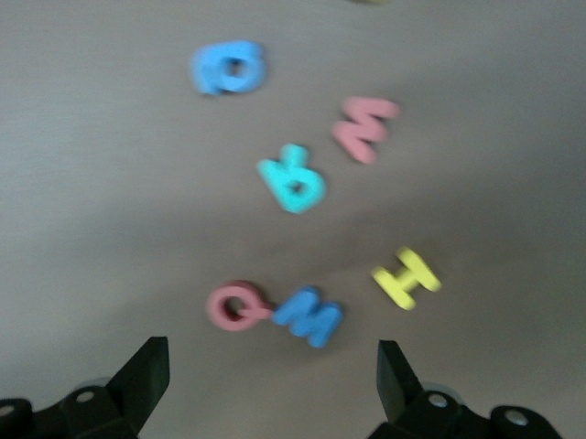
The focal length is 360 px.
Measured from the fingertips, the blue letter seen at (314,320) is 2.8 inches away.
